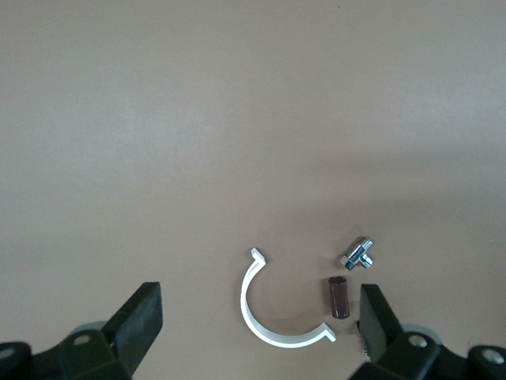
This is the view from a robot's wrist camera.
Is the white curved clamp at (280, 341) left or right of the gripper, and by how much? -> 0.007 m to the right.
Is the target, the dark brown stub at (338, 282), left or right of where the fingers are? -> Right.
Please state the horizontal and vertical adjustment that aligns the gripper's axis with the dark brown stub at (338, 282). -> 0.100 m to the right, then 0.143 m down.
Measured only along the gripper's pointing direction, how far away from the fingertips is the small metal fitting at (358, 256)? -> 0.371 m.
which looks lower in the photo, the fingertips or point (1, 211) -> The fingertips.
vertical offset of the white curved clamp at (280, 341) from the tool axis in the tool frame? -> 0.242 m down.
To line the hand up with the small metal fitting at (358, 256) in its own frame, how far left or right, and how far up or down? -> 0.132 m to the right, then 0.101 m down.
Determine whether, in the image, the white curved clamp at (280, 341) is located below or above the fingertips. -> Below.
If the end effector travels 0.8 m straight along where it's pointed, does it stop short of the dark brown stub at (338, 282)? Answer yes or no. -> No.
